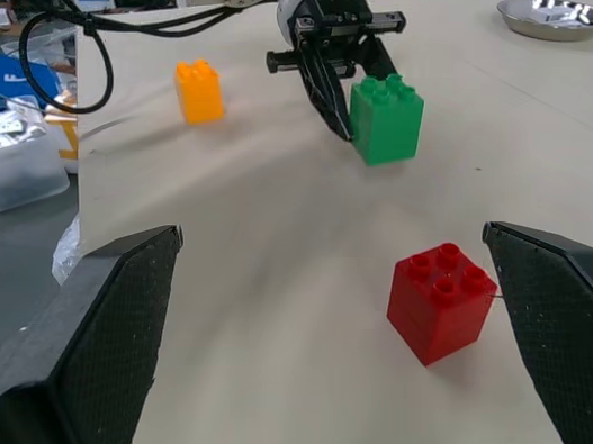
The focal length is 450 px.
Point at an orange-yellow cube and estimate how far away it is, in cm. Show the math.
Location: (197, 80)
Opposite edges: (195, 62), (203, 121)
Apparent span = √((203 - 195)² + (121 - 62)²) = 60 px
Physical span ≈ 4.8 cm
Distance from the camera = focal length · physical span / apparent span = 450 · 4.8 / 60 = 36.0 cm
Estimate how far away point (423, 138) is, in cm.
35.2
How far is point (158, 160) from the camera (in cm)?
32.8
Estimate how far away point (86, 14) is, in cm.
34.0
